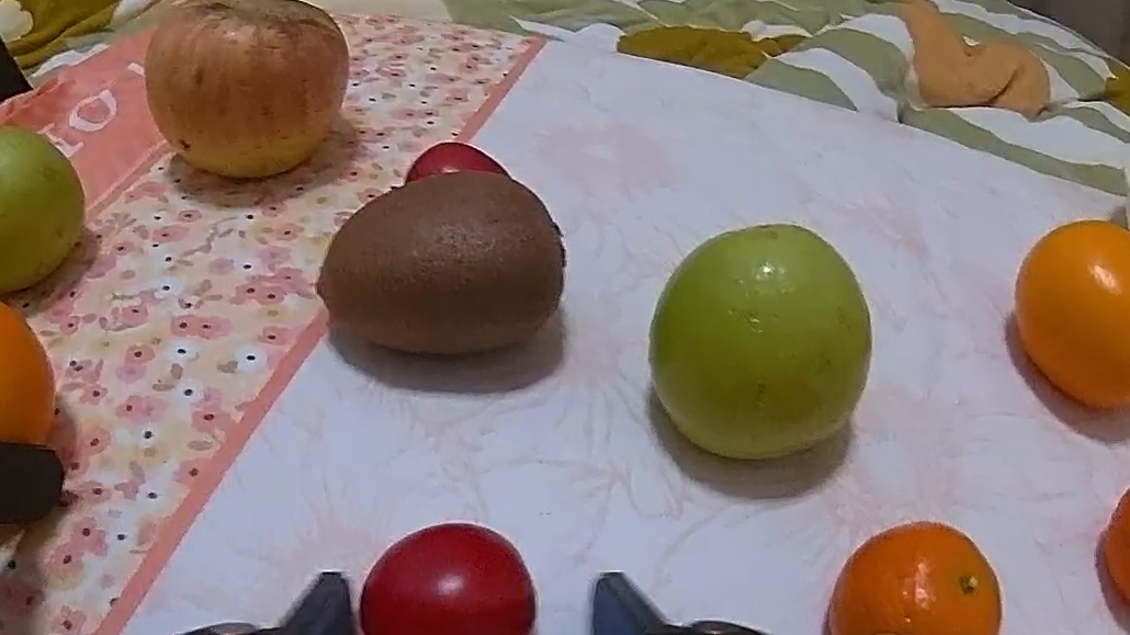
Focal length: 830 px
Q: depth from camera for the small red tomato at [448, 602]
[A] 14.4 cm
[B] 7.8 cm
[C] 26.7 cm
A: [A]
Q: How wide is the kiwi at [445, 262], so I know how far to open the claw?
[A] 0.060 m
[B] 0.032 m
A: [A]
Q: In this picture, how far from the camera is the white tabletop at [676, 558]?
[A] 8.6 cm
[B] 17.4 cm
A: [B]
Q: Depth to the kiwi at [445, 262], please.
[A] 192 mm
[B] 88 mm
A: [A]
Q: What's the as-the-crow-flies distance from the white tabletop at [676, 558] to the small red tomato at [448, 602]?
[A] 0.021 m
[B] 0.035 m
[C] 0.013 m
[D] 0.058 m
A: [D]
